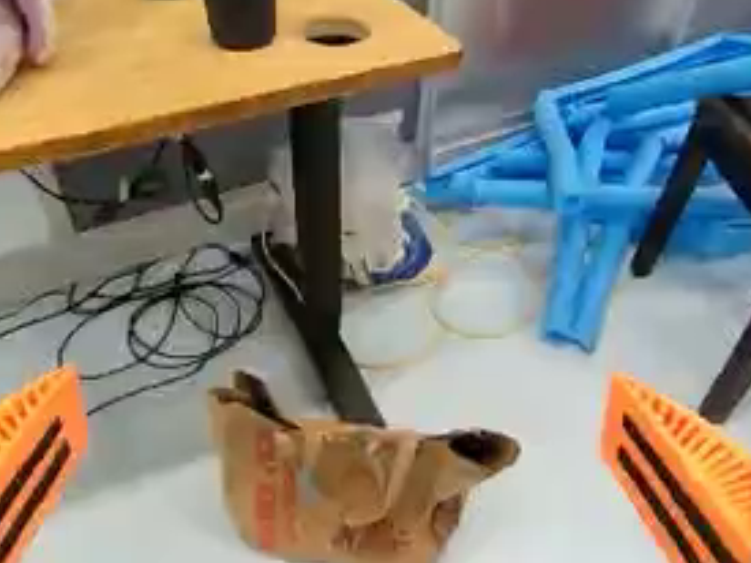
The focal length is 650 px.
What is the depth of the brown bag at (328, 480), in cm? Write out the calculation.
True size: about 34.6 cm
Edges: (219, 454), (460, 512)
Size in the image = sqrt((460 - 219)^2 + (512 - 454)^2) = 248 px
Distance = focal length * true size / size in the image = 650 * 34.6 / 248 = 90.7 cm
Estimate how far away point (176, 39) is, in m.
0.70
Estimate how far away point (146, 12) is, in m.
0.75
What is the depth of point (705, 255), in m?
1.43
